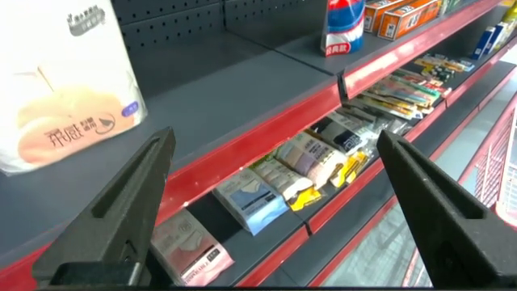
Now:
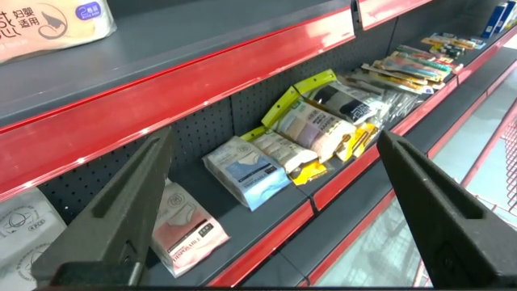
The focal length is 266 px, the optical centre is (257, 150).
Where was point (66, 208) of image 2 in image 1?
hidden
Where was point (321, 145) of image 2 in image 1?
[316, 173]
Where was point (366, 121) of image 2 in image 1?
[357, 150]
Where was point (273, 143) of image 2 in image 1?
[273, 170]
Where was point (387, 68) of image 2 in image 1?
[380, 93]
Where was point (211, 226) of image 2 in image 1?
[217, 252]
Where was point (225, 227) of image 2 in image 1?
[230, 251]
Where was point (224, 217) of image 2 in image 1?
[229, 241]
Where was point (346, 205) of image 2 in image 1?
[341, 220]
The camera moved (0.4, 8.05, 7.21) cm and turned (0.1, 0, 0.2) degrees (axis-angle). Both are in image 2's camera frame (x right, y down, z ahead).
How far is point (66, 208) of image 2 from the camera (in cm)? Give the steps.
In image 1: hidden, so can't triangulate
Depth by eye ≈ 56.2 cm
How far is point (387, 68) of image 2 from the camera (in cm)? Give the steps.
In image 1: (380, 93)
Lens distortion: small
With the camera's turn undone = (380, 93) rotated by (-0.1, 0, -0.2) degrees = (380, 93)
Disparity in y = 93 − 68 = 25 px
Pixels from centre = 93 − 150 = -57 px
Depth = (focal length × move down − pixels from centre × move ahead) ÷ disparity = (266 × 8.05 − (-57) × 7.21) ÷ 25 = (2141.3 − (-410.97)) ÷ 25 = 2552.27 ÷ 25 = 102.1 cm
